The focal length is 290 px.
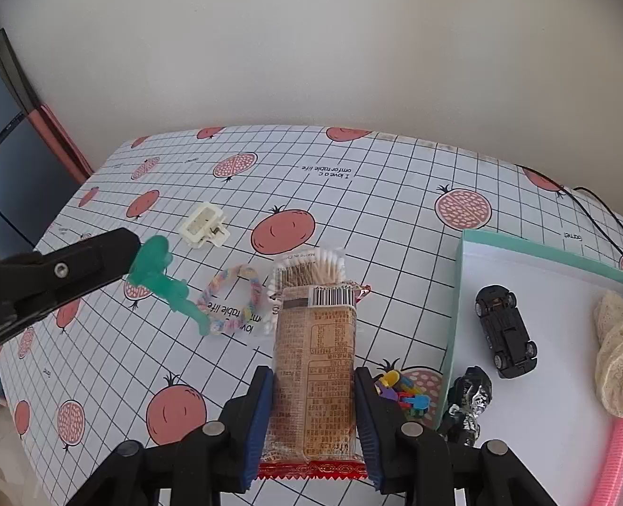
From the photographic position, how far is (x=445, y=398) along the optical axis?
15.2 cm

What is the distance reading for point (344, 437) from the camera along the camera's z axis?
96 mm

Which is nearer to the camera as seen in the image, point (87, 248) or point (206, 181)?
point (87, 248)

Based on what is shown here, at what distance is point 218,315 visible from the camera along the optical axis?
264 mm

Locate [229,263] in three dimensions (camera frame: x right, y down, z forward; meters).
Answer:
(-0.088, 0.009, 0.301)

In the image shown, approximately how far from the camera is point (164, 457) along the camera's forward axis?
61 mm

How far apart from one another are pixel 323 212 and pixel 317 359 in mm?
222

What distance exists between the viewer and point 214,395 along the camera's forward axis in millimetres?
215

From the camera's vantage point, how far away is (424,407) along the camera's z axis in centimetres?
14.9

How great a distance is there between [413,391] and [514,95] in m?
0.415

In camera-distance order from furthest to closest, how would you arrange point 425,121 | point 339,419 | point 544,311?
point 425,121
point 544,311
point 339,419

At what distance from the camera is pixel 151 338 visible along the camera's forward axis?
0.264 meters

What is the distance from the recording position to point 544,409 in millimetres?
145

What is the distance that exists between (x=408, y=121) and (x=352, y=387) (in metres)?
0.445

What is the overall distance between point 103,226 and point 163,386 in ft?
1.194

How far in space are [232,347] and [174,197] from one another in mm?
284

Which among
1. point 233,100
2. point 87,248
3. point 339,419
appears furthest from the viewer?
point 233,100

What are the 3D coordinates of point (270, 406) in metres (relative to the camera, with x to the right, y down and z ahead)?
(-0.016, 0.060, 0.102)

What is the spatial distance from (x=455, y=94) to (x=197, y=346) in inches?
18.50

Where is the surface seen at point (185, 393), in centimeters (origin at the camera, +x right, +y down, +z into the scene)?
(-11.4, 12.2, 22.0)

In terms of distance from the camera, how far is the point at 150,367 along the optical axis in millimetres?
243

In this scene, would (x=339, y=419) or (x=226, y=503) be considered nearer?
(x=339, y=419)

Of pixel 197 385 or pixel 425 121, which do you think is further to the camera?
pixel 425 121
